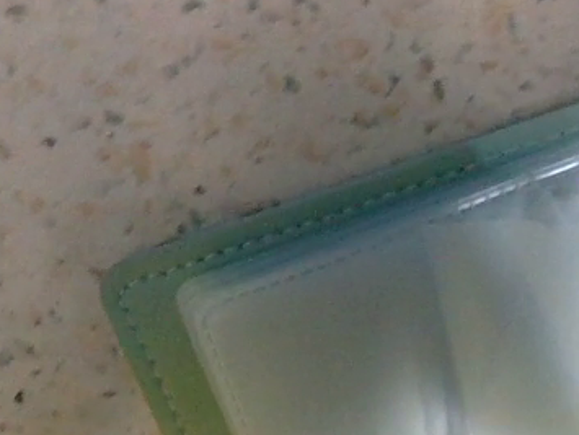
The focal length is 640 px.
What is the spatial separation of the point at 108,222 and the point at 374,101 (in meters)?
0.043

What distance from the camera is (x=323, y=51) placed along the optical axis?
0.089 m

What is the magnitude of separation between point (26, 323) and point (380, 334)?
5.6 centimetres

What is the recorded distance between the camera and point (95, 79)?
9.2cm

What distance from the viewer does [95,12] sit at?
0.295ft

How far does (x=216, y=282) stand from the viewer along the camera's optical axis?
90 mm

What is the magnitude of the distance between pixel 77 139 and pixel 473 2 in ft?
0.194

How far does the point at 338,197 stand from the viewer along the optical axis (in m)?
0.093

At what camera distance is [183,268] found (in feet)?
0.319

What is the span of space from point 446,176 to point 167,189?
4.1 centimetres

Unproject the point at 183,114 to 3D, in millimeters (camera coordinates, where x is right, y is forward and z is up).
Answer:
(-15, 92, 15)

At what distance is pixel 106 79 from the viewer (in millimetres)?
92

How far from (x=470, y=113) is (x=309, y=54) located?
24 millimetres

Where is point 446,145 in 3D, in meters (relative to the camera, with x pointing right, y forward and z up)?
(0.023, 0.091, 0.010)

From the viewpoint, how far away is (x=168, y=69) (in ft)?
0.299

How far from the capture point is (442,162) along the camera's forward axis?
0.091 meters

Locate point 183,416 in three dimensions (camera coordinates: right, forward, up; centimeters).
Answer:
(-1.7, 10.3, -3.2)

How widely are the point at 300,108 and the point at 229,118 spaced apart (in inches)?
0.41
